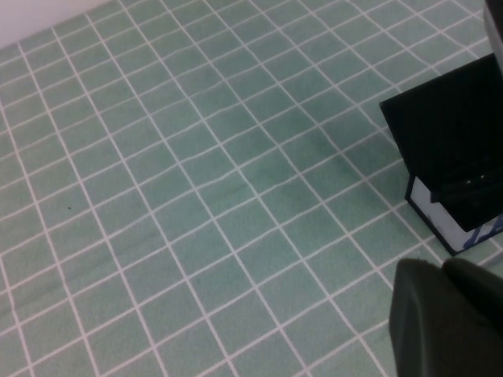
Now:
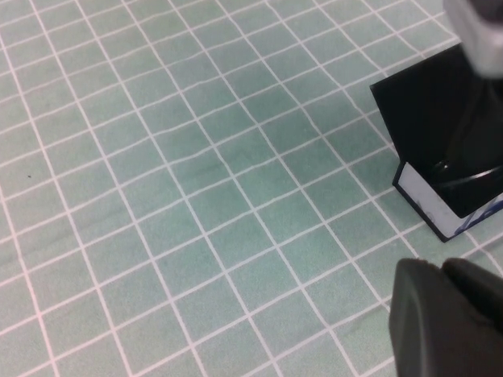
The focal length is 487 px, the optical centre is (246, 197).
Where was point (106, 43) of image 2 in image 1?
[132, 80]
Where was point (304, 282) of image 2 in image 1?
[331, 293]
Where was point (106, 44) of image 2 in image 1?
[132, 81]
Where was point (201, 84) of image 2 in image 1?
[223, 112]
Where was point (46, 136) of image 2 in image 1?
[82, 169]
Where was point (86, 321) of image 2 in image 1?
[128, 340]
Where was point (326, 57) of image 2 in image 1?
[340, 77]
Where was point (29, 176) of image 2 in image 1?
[69, 208]
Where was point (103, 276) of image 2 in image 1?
[141, 297]
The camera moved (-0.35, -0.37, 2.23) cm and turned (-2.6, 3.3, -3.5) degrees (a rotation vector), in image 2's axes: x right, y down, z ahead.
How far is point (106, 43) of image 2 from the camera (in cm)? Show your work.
Same point in image 1: (132, 80)
Lens distortion: small
Corrected for the turn = (132, 80) rotated by (2.6, -3.3, 3.5) degrees = (109, 47)
Disparity in y = 47 - 43 = 4 px, too small to triangulate
Estimated depth: about 53.9 cm
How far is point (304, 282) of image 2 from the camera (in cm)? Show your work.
Same point in image 1: (331, 293)
Lens distortion: small
Corrected for the turn = (331, 293) rotated by (2.6, -3.3, 3.5) degrees = (297, 274)
Disparity in y = 274 - 282 = -8 px, too small to triangulate
Estimated depth: about 38.7 cm
